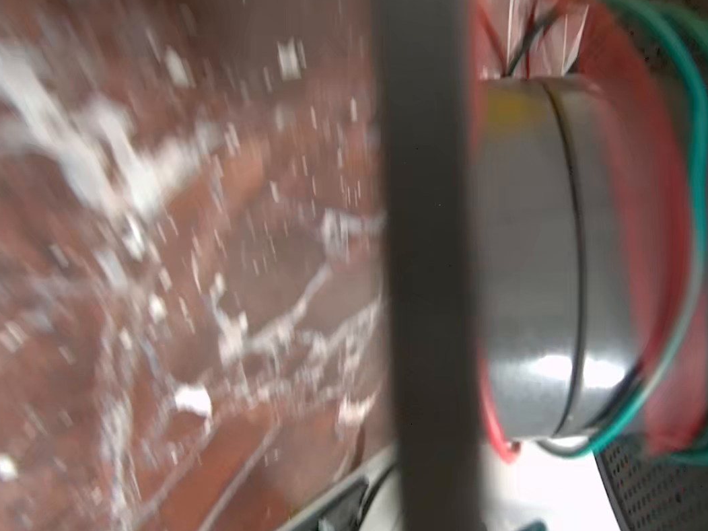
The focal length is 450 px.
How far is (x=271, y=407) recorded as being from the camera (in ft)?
0.993

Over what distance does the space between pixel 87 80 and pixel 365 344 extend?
0.260 m

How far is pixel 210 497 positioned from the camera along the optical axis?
28.8 cm

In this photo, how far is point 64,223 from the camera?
16.7 cm

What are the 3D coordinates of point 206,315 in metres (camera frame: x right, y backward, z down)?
(-0.065, -0.230, 0.023)

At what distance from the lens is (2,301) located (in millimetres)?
164

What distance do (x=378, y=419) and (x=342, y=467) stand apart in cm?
5.7

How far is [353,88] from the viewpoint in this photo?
245mm

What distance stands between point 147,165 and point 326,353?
185mm

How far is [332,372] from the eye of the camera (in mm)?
350

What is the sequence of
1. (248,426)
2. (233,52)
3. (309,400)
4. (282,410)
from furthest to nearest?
1. (309,400)
2. (282,410)
3. (248,426)
4. (233,52)

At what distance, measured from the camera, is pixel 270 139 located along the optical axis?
217 mm

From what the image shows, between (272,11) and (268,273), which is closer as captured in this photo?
(272,11)

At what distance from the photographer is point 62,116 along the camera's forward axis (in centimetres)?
15.5

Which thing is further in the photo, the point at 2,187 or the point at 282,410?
the point at 282,410

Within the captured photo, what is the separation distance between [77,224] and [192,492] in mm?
167

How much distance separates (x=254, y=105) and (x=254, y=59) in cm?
1.7

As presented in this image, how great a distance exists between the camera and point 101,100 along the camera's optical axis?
6.36 inches

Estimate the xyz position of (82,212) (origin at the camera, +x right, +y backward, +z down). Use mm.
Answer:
(-84, -171, -15)

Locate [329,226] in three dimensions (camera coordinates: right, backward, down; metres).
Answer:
(-0.011, -0.275, -0.021)

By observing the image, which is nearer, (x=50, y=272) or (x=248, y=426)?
(x=50, y=272)

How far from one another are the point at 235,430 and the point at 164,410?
0.060 metres

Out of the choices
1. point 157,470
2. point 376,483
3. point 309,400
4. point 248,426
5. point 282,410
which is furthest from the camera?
point 376,483
